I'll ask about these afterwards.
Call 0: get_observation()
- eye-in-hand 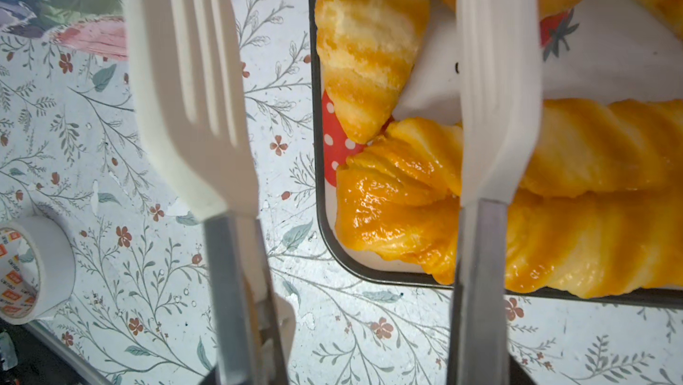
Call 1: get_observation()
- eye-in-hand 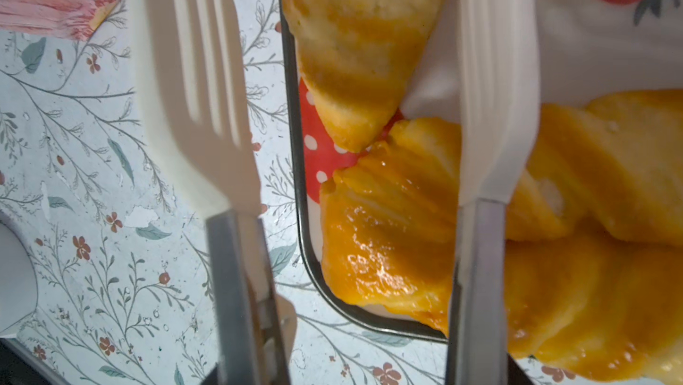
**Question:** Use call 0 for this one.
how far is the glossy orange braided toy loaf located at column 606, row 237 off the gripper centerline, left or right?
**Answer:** right: 0.117 meters

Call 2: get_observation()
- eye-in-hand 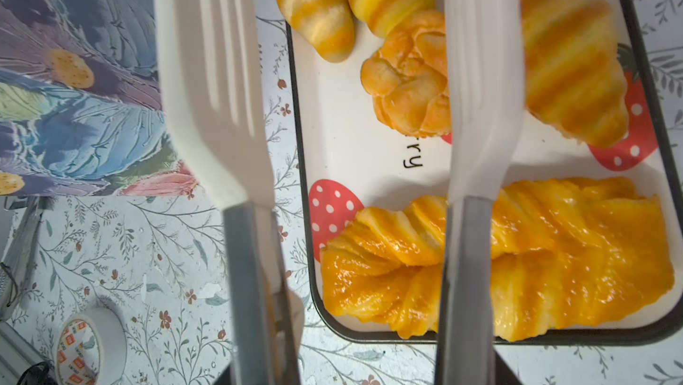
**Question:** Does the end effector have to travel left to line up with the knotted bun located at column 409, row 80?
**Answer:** no

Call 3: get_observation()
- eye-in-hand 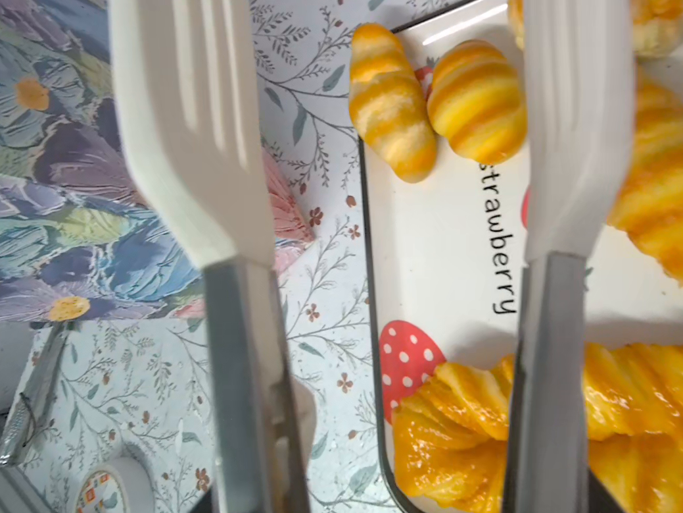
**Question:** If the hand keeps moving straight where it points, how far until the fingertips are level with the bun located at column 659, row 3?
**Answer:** 0.219 meters

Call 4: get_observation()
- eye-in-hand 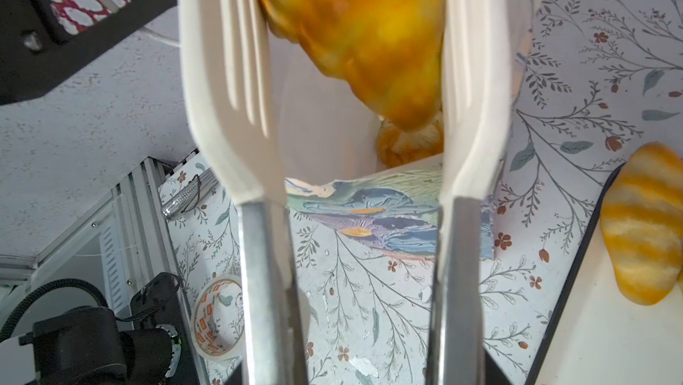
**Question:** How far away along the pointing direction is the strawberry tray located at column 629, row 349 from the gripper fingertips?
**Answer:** 0.110 meters

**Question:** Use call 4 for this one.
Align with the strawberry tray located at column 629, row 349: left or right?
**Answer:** right

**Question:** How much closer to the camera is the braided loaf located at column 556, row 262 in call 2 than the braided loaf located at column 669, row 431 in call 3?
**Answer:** 0.037 meters

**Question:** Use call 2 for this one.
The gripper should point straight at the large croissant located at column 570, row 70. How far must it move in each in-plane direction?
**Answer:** right: 0.128 meters / up: 0.045 meters

